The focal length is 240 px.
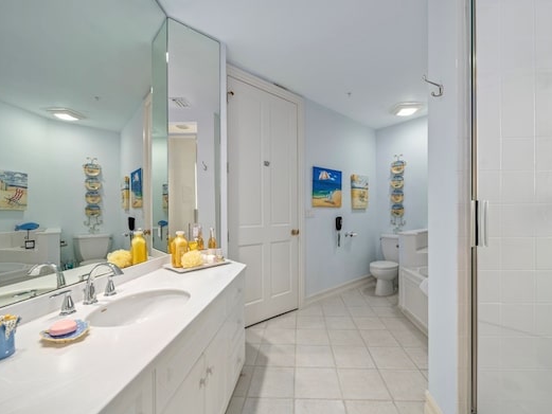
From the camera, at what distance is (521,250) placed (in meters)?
1.12

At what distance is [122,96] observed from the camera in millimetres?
1378

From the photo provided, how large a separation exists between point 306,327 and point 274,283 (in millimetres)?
555

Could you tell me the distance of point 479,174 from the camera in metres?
1.10

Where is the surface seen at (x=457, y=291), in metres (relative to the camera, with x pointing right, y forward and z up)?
(0.87, 1.09, -0.41)

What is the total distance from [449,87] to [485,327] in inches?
46.9

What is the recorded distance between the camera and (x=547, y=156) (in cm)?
110

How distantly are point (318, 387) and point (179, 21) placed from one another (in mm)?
2805

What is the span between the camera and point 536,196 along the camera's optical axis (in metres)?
1.11

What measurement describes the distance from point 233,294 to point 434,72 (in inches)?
67.9

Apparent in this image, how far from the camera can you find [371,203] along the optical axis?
3.86 meters

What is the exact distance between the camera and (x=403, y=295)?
8.69 feet

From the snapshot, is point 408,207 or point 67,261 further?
point 408,207

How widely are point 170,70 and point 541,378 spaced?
114 inches

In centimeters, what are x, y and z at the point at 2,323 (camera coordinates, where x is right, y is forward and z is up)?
(-72, 70, -31)

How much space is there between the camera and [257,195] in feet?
8.37

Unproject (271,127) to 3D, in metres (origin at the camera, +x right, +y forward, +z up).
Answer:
(-0.03, 2.65, 0.86)

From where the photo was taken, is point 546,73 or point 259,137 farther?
point 259,137

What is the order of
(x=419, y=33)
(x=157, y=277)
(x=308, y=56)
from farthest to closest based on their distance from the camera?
(x=308, y=56)
(x=419, y=33)
(x=157, y=277)

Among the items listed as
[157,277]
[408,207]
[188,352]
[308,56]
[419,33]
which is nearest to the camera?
[188,352]

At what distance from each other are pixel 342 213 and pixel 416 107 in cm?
171

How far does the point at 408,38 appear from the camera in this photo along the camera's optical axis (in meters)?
1.91

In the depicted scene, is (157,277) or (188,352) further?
(157,277)
